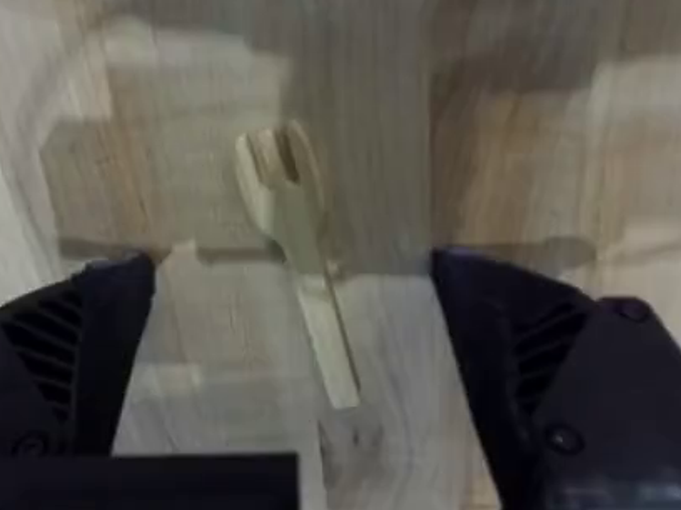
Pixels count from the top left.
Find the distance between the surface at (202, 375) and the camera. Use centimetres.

around 23.3 centimetres

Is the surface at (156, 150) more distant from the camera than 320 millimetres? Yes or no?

no

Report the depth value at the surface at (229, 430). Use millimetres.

around 246 millimetres

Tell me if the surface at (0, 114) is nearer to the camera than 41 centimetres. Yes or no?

yes

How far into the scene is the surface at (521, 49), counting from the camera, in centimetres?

around 17.6 centimetres

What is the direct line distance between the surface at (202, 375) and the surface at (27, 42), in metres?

around 0.132 metres

